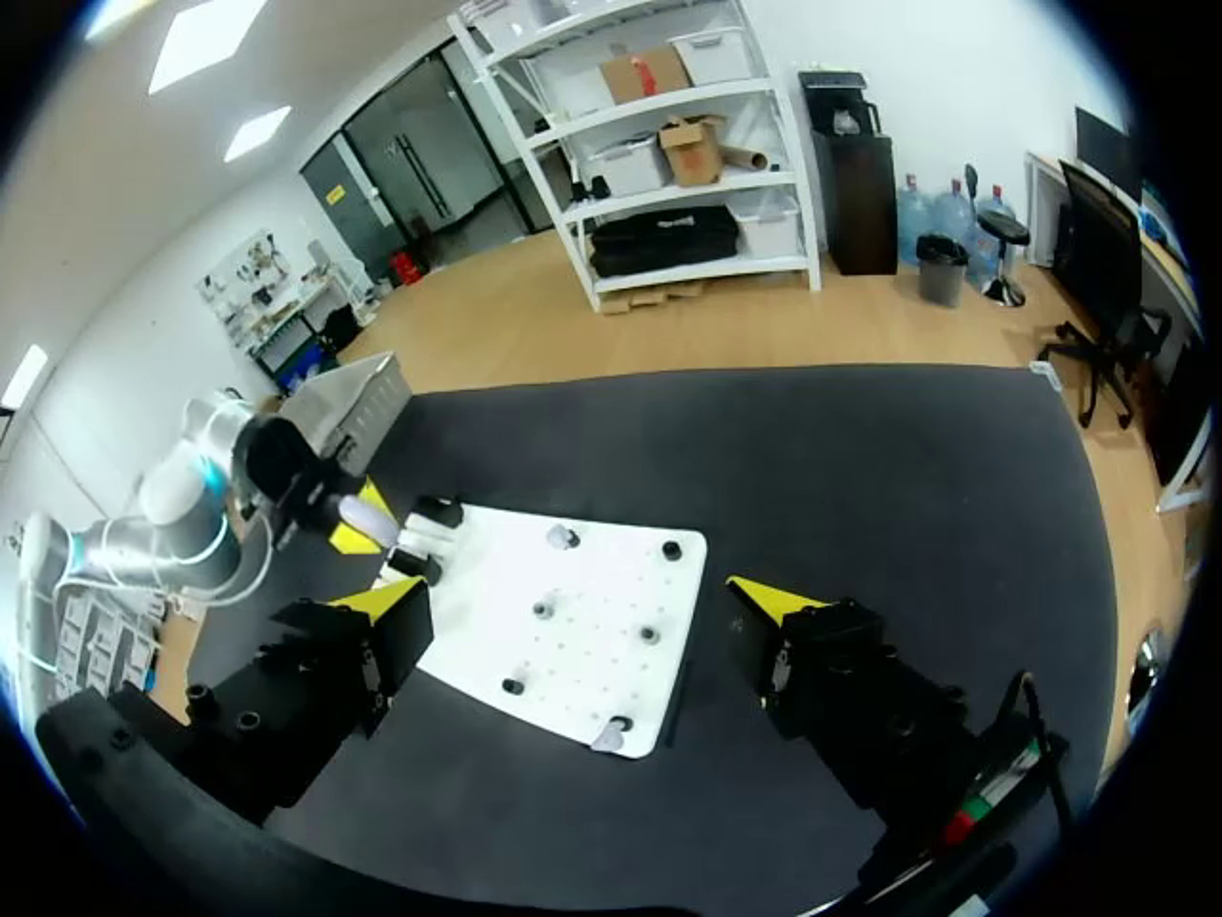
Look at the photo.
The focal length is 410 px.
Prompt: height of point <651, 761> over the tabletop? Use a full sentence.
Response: Measured up from the tabletop, point <651, 761> is at 0.000 m.

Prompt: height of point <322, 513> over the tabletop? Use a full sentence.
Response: Relative to the tabletop, the height of point <322, 513> is 0.092 m.

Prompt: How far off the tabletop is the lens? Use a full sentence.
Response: The camera is 0.261 m above the tabletop.

